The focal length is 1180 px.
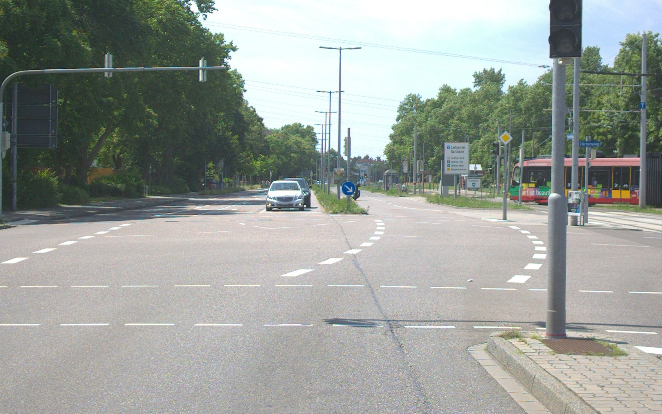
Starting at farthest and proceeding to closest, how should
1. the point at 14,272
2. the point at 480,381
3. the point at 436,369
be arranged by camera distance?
the point at 14,272
the point at 436,369
the point at 480,381

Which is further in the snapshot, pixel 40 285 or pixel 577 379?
pixel 40 285

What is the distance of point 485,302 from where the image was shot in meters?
14.7

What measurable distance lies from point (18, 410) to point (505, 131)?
40.4 meters

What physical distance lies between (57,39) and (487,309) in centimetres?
3451

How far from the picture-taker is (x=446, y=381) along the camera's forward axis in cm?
890

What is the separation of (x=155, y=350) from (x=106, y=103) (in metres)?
56.3

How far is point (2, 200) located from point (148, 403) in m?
43.7

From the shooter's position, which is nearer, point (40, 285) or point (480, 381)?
point (480, 381)

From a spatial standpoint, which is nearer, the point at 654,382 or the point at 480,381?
the point at 654,382

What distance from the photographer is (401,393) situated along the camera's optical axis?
8280mm

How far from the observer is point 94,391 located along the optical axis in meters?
8.41

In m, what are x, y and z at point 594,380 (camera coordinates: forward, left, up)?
(8.20, -1.85, -1.22)

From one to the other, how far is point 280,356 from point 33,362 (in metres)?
2.03

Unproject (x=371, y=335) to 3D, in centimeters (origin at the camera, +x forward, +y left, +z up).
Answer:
(1128, -41, -126)

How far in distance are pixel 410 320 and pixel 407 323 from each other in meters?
0.07

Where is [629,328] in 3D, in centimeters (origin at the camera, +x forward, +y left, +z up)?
(1255, -320, -132)

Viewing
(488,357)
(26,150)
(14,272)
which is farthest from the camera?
(26,150)

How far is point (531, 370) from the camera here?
8.71m

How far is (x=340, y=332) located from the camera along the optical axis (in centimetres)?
1156

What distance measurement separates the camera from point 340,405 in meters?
7.93

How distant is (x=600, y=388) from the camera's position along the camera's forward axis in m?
7.89

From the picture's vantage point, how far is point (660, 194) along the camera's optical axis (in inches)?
2980
